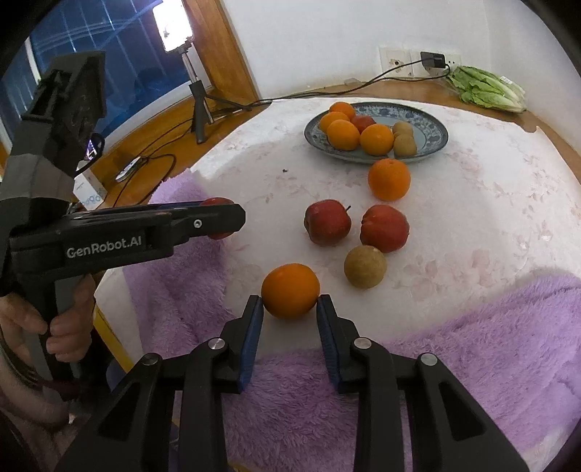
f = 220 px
Q1. Is pulling the round orange at x=291, y=289 to the right in the photo a way to move it away from the red fruit at x=384, y=227?
A1. No.

Q2. Spin the picture half a turn in its own plane. Which side of the red fruit at x=384, y=227 is the round orange at x=291, y=289 on then, left or right?
A2. Right.

